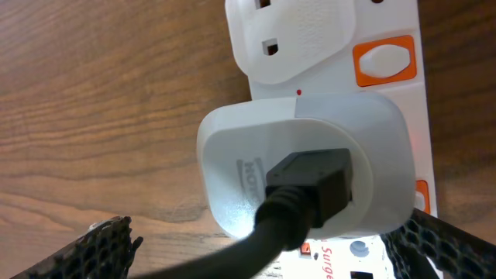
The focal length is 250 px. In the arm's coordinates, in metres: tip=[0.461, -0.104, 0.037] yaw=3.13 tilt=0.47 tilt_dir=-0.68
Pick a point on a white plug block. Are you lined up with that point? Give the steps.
White plug block: at (290, 33)
Where the gripper would land: (245, 230)
Gap right in the image ≈ 0.011 m
Gap up in the image ≈ 0.074 m
Image right, in the arm's axes = (cos(yaw), sin(yaw)) = (cos(3.13), sin(3.13)) = (-1.000, 0.012)
Image up, in the arm's axes = (-sin(yaw), cos(yaw)) = (-0.012, -1.000)
Move = gap right × image right + gap up × image up = 0.011 × (-1.000, 0.012) + 0.074 × (-0.012, -1.000) = (-0.012, -0.074) m
Goal = tip + move = (0.461, -0.104) + (-0.012, -0.074) = (0.449, -0.178) m
Distance to move = √((-0.012)² + (-0.074)²) = 0.075 m
Lined up (within 0.02 m)? 0.075 ≥ 0.02, so no
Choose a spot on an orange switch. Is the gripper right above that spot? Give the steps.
Orange switch: at (374, 50)
Where the gripper would land: (245, 230)
Gap right in the image ≈ 0.041 m
Gap up in the image ≈ 0.066 m
Image right, in the arm's axes = (cos(yaw), sin(yaw)) = (cos(3.13), sin(3.13)) = (-1.000, 0.012)
Image up, in the arm's axes = (-sin(yaw), cos(yaw)) = (-0.012, -1.000)
Move = gap right × image right + gap up × image up = 0.041 × (-1.000, 0.012) + 0.066 × (-0.012, -1.000) = (-0.042, -0.066) m
Goal = tip + move = (0.461, -0.104) + (-0.042, -0.066) = (0.419, -0.170) m
Distance to move = √((-0.042)² + (-0.066)²) = 0.078 m
Lined up (within 0.02 m)? 0.078 ≥ 0.02, so no
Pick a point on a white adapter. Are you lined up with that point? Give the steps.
White adapter: at (252, 132)
Where the gripper would land: (245, 230)
Gap right in the image ≈ 0.006 m
Gap up in the image ≈ 0.039 m
Image right, in the arm's axes = (cos(yaw), sin(yaw)) = (cos(3.13), sin(3.13)) = (-1.000, 0.012)
Image up, in the arm's axes = (-sin(yaw), cos(yaw)) = (-0.012, -1.000)
Move = gap right × image right + gap up × image up = 0.006 × (-1.000, 0.012) + 0.039 × (-0.012, -1.000) = (-0.006, -0.039) m
Goal = tip + move = (0.461, -0.104) + (-0.006, -0.039) = (0.455, -0.143) m
Distance to move = √((-0.006)² + (-0.039)²) = 0.039 m
Lined up (within 0.02 m)? 0.039 ≥ 0.02, so no
